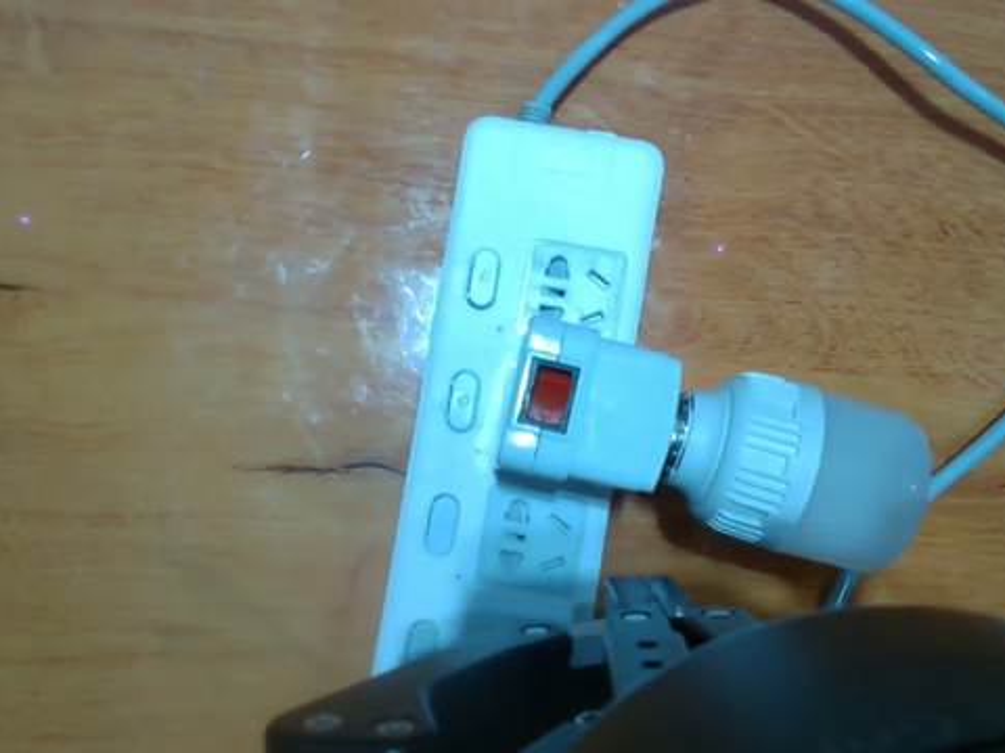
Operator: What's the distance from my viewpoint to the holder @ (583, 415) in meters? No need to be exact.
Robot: 0.26 m
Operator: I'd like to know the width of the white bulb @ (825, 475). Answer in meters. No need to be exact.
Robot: 0.05 m
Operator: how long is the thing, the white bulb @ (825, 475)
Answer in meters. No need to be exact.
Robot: 0.07 m
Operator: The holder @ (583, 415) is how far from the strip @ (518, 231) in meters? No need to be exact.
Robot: 0.09 m
